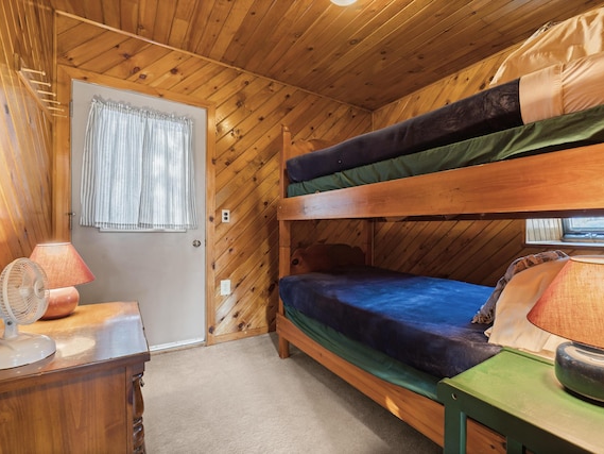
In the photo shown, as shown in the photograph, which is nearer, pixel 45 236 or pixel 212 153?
pixel 45 236

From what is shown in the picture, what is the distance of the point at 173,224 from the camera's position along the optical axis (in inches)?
98.9

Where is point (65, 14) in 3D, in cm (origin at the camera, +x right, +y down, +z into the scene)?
(-164, -148, 212)

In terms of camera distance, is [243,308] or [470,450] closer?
[470,450]

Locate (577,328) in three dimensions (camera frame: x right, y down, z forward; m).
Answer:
(0.65, 0.24, 0.67)

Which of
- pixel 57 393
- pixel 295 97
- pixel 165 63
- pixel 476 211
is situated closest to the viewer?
pixel 57 393

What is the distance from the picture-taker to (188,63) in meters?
2.56

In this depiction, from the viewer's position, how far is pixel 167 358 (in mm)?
2404

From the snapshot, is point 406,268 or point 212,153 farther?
point 406,268

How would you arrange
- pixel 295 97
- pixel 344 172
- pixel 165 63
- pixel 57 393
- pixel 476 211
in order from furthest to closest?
pixel 295 97 → pixel 165 63 → pixel 344 172 → pixel 476 211 → pixel 57 393

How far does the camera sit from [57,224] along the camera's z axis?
2084 mm

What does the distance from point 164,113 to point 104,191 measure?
2.58ft

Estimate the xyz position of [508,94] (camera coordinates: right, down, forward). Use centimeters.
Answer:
(72, -46, 100)

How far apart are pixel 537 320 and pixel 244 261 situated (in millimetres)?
2409

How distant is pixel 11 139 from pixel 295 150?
1.65 metres

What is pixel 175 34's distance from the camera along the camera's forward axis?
2310mm

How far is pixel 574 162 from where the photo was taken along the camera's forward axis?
83cm

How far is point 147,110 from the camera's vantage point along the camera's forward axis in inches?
95.3

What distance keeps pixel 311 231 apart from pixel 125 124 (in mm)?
1907

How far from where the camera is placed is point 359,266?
278 centimetres

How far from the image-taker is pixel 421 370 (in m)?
1.16

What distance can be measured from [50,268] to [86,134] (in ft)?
4.49

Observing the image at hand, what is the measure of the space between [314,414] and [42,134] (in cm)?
226
